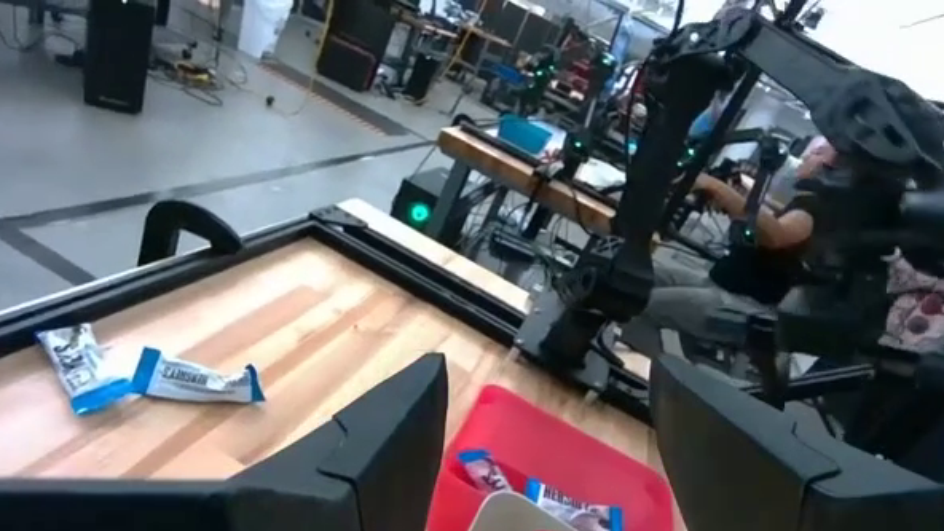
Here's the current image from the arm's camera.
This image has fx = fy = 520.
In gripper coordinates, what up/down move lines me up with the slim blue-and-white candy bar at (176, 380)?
Down 137 millimetres
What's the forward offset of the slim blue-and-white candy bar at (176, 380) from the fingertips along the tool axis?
239 millimetres
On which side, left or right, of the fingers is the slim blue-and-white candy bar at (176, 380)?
Left
